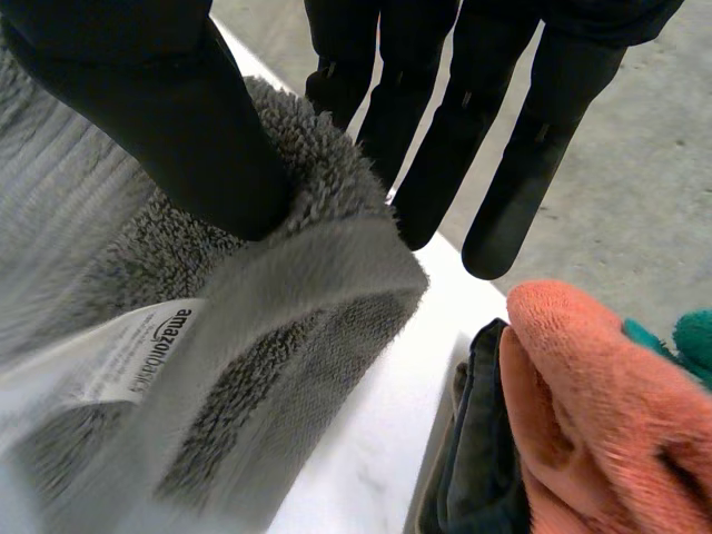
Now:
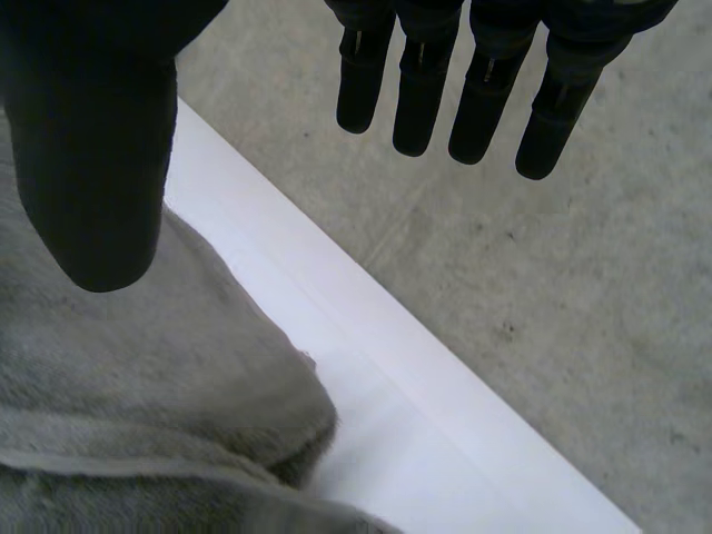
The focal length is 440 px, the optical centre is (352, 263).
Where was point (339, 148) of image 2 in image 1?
out of view
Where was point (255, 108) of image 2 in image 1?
out of view
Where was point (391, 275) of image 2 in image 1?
[285, 63]
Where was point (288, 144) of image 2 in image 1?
out of view
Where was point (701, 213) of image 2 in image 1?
out of view
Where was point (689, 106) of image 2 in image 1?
out of view
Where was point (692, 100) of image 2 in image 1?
out of view
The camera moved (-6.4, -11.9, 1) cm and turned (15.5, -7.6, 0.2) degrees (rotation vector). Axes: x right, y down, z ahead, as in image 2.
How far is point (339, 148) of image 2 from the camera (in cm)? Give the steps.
Match in image 1: out of view, so can't triangulate
Estimated depth ≈ 66.5 cm
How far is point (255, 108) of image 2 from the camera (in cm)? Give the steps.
Match in image 1: out of view, so can't triangulate
Estimated depth ≈ 74.2 cm
